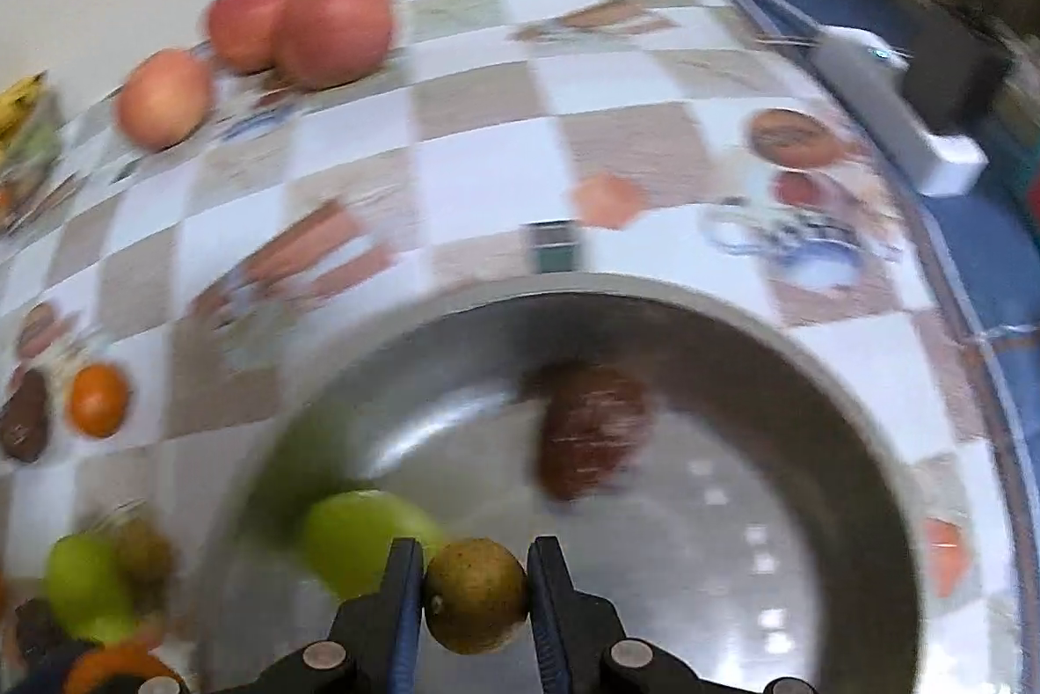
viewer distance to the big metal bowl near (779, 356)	14.7 centimeters.
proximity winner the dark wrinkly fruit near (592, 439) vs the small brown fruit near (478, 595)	The small brown fruit.
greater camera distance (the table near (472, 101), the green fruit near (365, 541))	The table.
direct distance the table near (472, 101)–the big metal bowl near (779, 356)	19.0 centimeters.
